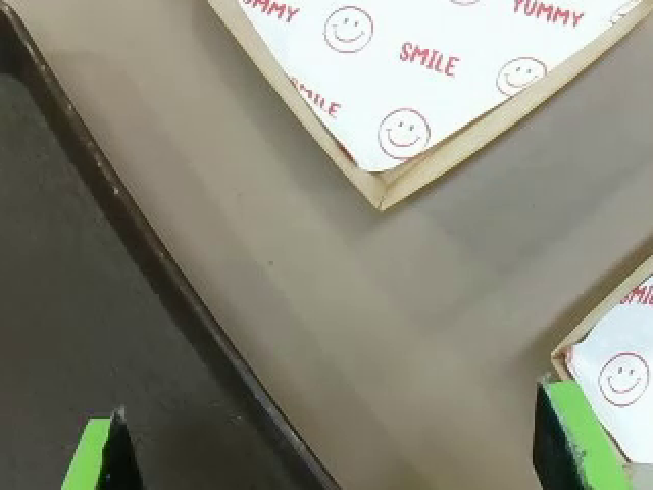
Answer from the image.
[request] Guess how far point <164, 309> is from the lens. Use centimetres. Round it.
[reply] ~25 centimeters.
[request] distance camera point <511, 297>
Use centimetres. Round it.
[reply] ~24 centimeters.
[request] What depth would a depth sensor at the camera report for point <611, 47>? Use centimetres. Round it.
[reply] ~25 centimeters.
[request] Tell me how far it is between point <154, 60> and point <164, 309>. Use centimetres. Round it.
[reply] ~9 centimeters.
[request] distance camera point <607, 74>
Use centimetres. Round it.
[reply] ~25 centimeters.
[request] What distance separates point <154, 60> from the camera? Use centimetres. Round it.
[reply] ~26 centimeters.
